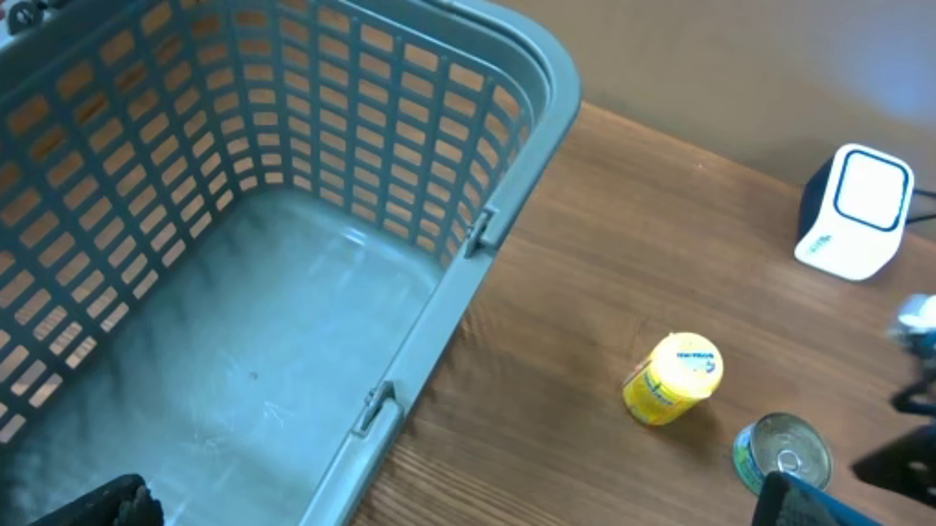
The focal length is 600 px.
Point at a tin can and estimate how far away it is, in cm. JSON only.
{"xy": [780, 444], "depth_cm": 52.4}
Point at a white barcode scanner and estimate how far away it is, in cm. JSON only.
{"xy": [854, 205], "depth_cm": 63.6}
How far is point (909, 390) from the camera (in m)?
0.50
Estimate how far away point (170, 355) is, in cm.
49.1
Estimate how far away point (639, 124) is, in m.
0.76
